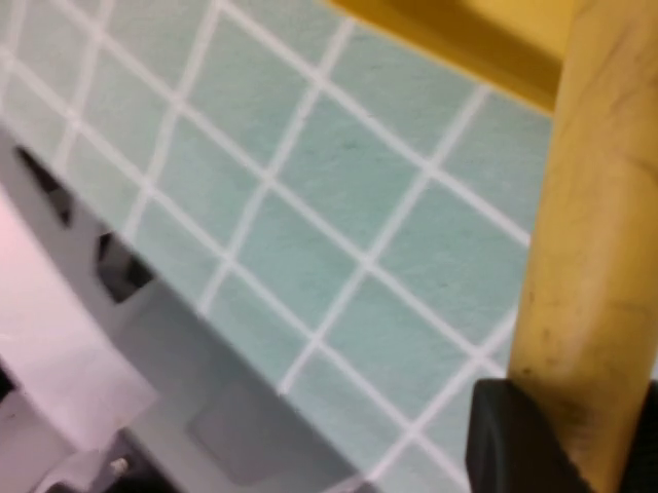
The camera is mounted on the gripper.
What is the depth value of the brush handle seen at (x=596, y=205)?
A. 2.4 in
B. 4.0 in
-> B
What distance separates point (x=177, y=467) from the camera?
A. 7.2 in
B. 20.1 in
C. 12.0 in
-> C
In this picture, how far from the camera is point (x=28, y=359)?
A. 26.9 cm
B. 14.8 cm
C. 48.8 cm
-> C
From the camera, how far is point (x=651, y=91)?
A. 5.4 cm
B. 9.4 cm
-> B
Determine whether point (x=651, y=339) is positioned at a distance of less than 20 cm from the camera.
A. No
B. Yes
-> B
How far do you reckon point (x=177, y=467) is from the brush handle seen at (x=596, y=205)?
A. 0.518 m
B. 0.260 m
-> B
